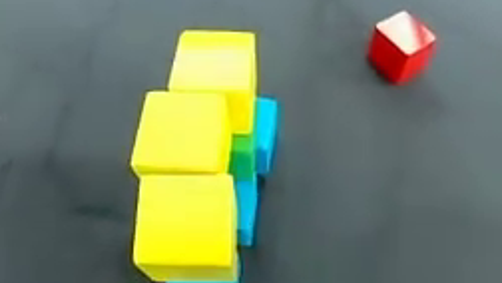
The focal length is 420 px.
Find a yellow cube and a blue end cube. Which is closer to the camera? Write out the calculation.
Yellow cube: pixel (184, 236), depth ≈ 12.8 cm
Blue end cube: pixel (267, 110), depth ≈ 21.8 cm
Compare the depths: 12.8 < 21.8
Answer: yellow cube
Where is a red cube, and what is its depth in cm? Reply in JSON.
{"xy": [401, 46], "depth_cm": 23.4}
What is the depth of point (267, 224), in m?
0.22
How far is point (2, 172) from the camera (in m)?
0.24
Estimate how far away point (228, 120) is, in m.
0.16
